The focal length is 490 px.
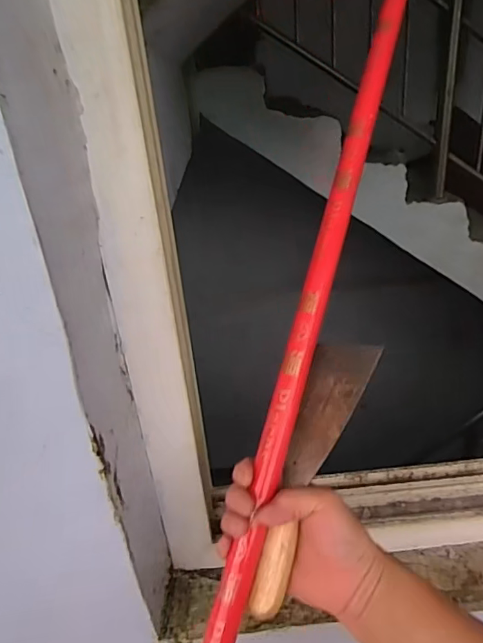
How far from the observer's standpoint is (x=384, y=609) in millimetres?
340

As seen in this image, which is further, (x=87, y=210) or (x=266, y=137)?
(x=266, y=137)

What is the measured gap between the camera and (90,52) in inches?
11.81

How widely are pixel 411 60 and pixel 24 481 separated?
6.378ft

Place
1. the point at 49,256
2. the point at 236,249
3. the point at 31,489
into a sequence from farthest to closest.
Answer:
the point at 236,249, the point at 31,489, the point at 49,256

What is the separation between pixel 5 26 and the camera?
0.798ft

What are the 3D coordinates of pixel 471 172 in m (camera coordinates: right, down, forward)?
(0.933, -0.604, 1.981)

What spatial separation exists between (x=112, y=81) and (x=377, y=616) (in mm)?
399

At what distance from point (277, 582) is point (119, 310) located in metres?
0.236

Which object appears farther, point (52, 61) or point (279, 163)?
point (279, 163)

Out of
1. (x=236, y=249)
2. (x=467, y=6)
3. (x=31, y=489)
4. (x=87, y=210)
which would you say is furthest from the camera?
(x=236, y=249)

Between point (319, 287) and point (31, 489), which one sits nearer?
point (319, 287)

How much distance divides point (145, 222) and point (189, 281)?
6.401ft

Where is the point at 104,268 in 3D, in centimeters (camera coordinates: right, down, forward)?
(-10.3, -4.0, 36.8)

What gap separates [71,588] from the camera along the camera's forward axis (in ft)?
5.216

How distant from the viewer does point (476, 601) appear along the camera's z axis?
480 mm

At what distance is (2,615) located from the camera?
1.375m

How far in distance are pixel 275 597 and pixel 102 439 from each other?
0.171 m

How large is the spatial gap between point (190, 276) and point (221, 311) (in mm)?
223

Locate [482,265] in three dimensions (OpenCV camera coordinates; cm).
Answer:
(103.8, -24.0, 210.6)

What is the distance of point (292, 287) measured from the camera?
2214mm

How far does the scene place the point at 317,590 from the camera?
35.7 centimetres

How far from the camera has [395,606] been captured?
13.32 inches
